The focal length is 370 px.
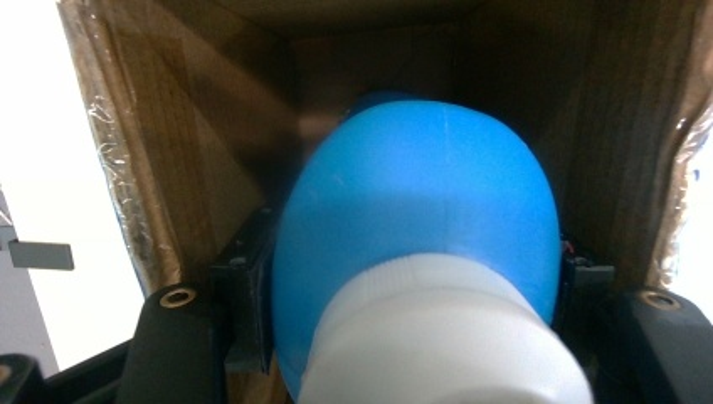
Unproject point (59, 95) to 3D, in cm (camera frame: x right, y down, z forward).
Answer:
(-19.4, -7.0, 23.6)

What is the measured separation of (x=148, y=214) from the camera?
0.067m

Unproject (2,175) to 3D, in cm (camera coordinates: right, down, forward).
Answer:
(-24.9, -1.9, 25.5)

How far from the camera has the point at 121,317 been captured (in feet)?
0.939

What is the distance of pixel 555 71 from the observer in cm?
9.6

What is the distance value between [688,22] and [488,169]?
0.123ft

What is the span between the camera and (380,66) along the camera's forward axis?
0.209m

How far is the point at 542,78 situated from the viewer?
0.090 metres

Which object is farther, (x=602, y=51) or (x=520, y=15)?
(x=520, y=15)

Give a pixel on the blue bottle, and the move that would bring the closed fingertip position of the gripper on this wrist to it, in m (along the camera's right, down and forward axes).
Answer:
(421, 228), offset (0.002, -0.003, -0.048)

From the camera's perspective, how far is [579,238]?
0.250 ft

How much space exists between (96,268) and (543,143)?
1.025 feet

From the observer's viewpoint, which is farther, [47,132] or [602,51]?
[47,132]

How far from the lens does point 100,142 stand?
60 mm

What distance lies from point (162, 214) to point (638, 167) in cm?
9.1

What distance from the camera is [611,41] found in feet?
0.245

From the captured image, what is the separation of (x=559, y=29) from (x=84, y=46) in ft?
0.341

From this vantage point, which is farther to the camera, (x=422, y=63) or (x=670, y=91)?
(x=422, y=63)

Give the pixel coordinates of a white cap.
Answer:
(438,337)
